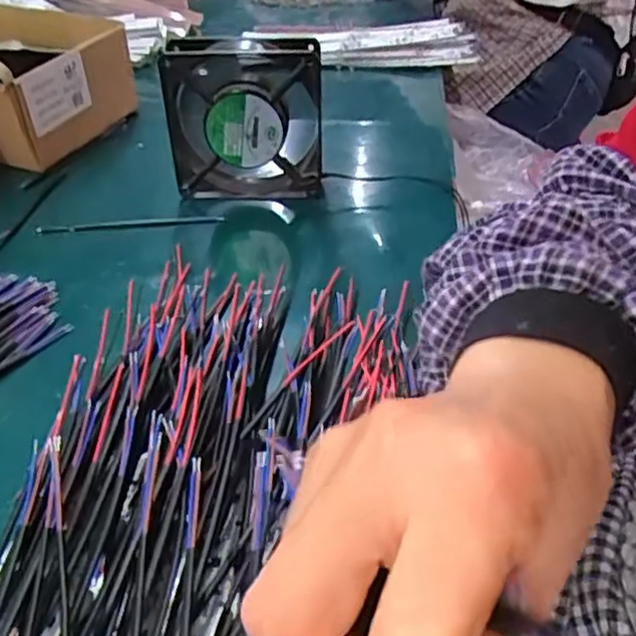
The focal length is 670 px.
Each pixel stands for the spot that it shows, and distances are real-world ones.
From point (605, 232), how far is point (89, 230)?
0.386 m

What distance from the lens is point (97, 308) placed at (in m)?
0.445

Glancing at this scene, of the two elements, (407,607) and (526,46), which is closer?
(407,607)

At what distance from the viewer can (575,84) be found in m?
1.070

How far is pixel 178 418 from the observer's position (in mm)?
316

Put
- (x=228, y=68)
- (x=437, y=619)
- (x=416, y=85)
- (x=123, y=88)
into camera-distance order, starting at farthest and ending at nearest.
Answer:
(x=416, y=85)
(x=123, y=88)
(x=228, y=68)
(x=437, y=619)

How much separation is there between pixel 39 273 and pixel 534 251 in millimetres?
343

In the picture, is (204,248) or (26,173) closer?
(204,248)

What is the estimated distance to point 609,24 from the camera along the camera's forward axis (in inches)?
41.57

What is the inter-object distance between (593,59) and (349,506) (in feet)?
3.654

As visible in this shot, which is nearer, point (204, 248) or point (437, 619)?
point (437, 619)

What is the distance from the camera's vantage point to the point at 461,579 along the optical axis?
13.9cm

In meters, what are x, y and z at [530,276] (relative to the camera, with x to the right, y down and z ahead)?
(0.082, -0.016, 0.258)

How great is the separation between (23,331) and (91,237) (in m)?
0.119

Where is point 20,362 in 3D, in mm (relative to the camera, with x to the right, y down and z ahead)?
(-178, 27, 398)

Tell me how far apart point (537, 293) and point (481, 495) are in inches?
5.13

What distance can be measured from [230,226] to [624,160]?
32.9 centimetres

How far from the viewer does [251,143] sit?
52.6cm

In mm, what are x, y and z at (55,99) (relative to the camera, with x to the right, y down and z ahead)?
(-229, -191, 582)

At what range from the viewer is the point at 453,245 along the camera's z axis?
31.1 cm

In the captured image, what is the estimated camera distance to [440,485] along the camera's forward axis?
0.478 feet

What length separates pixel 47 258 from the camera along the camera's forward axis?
1.581 feet

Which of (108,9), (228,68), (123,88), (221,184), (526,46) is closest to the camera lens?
(228,68)
